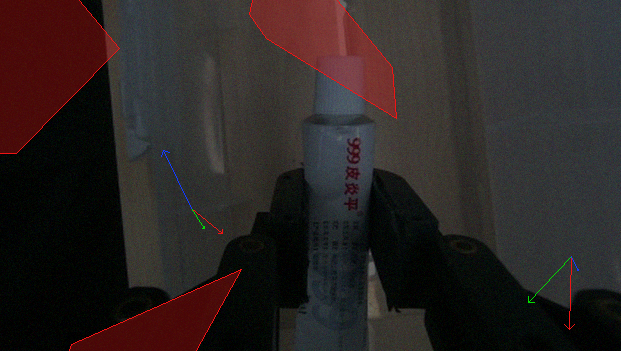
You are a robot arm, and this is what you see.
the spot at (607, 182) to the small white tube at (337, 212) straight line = 25.8 cm
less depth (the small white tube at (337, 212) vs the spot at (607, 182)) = The small white tube at (337, 212)
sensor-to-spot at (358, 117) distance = 9.3 cm
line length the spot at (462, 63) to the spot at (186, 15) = 20.2 cm
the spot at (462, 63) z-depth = 23.3 cm
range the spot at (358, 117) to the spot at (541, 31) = 24.0 cm
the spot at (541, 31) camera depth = 24.2 cm
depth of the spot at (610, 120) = 23.9 cm
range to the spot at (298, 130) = 22.3 cm
